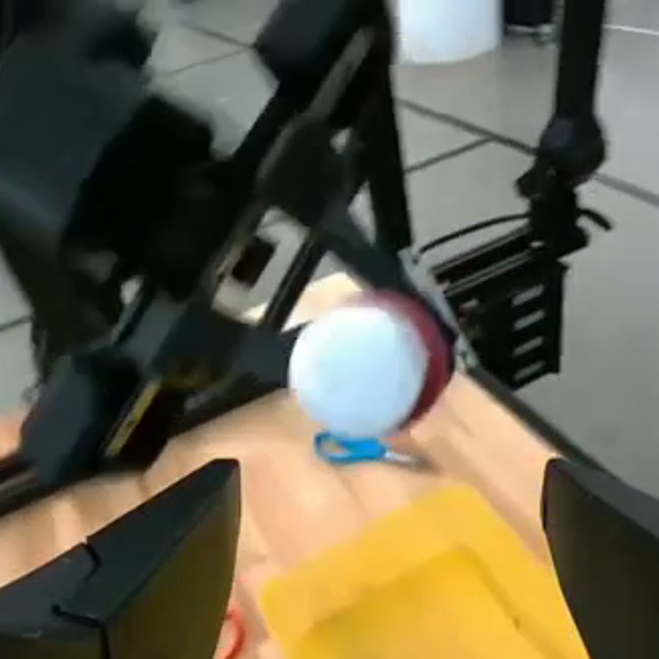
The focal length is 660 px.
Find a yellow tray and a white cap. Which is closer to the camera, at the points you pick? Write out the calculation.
Yellow tray: pixel (421, 627), depth: about 50.4 cm
White cap: pixel (358, 362), depth: about 12.9 cm
Depths: 12.9 < 50.4
Closer: white cap
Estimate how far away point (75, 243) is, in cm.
17.6
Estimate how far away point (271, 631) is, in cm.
52.3
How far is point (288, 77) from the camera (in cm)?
19.9
